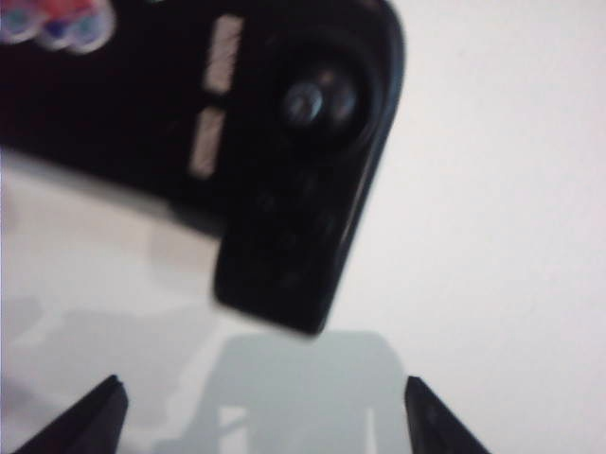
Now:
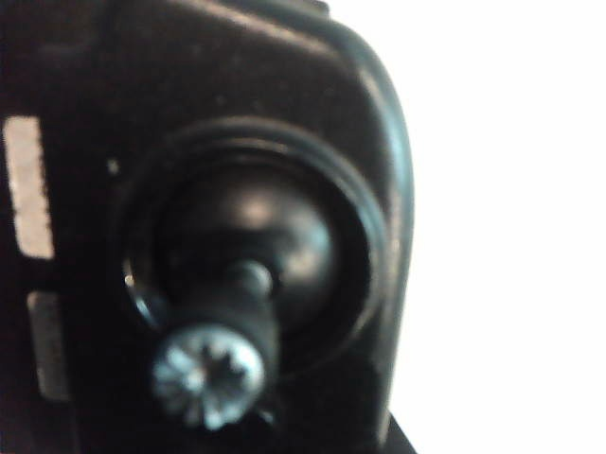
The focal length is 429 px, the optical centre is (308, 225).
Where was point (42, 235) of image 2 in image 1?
[226, 84]
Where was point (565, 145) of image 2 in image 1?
[514, 115]
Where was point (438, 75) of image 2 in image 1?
[448, 57]
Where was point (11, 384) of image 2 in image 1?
[180, 164]
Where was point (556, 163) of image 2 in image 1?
[507, 126]
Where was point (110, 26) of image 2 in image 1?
out of view
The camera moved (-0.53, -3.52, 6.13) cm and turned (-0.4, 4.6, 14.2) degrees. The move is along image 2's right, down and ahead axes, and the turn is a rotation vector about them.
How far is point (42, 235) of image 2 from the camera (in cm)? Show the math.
Same point in image 1: (226, 84)
Lens distortion: small
Without the rotation = (226, 84) rotated by (0.4, -4.6, -14.2) degrees = (156, 107)
Parallax in y = 107 - 235 = -128 px
Pixels from centre = 107 - 225 = -118 px
Depth = (focal length * move down - pixels from centre * move ahead) / parallax = (429 * (-3.52) - (-118) * 6.13) / (-128) = (-1510.08 - (-723.34)) / (-128) = -786.74 / (-128) = 6.1 cm
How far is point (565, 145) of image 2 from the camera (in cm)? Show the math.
Same point in image 1: (514, 115)
Lens distortion: small
Without the rotation = (514, 115) rotated by (0.4, -4.6, -14.2) degrees = (442, 74)
Parallax in x = 442 - 565 = -123 px
Pixels from centre = 442 - 308 = 134 px
Depth = (focal length * move right - pixels from centre * move ahead) / parallax = (429 * (-0.53) - 134 * 6.13) / (-123) = (-227.37 - 821.42) / (-123) = -1048.79 / (-123) = 8.5 cm
